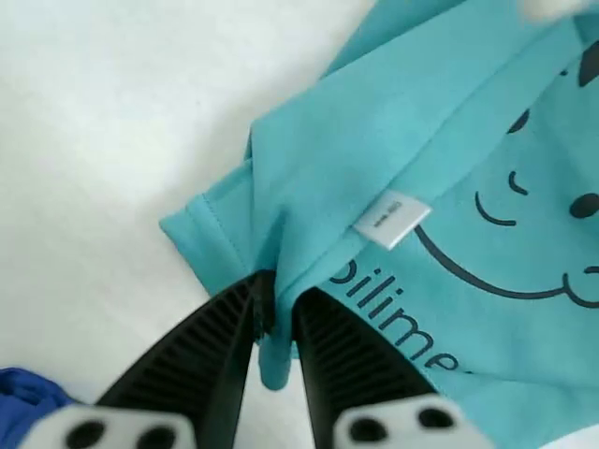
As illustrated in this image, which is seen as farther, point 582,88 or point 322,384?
point 582,88

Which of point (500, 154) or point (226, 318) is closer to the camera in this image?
point (226, 318)

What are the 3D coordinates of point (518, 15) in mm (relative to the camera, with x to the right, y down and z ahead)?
(71, -68, 137)

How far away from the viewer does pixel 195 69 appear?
0.15 meters

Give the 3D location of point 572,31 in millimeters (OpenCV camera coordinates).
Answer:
(90, -64, 139)

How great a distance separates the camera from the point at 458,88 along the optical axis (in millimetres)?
138

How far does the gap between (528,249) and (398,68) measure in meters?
0.09

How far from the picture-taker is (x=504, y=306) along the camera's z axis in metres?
0.17

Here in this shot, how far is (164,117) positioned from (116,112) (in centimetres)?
1.9

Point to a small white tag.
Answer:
[391, 220]

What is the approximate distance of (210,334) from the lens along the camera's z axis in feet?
0.34

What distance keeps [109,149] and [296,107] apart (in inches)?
3.14

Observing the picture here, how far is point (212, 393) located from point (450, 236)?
10.8 centimetres

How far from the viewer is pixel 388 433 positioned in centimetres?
7.2

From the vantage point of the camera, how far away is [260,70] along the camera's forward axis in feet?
0.51

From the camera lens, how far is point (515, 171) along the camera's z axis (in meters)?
0.15

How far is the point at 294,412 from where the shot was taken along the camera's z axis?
207 millimetres

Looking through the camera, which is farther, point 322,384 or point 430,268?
point 430,268
